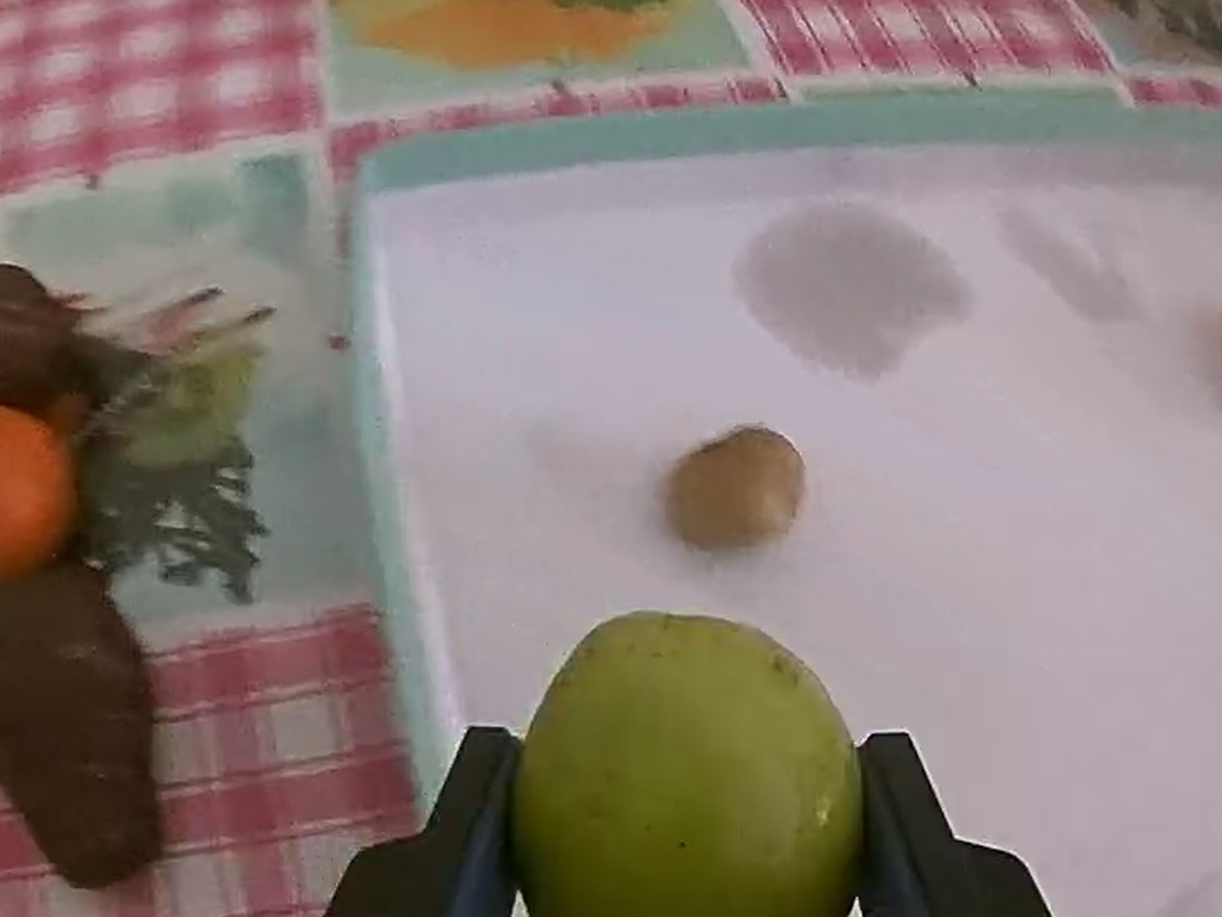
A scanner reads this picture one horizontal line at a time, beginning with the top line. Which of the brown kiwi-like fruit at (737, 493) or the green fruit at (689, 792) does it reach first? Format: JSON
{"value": "the brown kiwi-like fruit"}
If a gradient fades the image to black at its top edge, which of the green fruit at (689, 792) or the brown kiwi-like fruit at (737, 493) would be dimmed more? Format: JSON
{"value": "the brown kiwi-like fruit"}
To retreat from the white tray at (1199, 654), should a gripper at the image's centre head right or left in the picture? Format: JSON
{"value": "left"}
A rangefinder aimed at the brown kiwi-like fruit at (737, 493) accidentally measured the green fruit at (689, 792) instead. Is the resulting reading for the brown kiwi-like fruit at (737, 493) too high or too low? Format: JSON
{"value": "too low"}
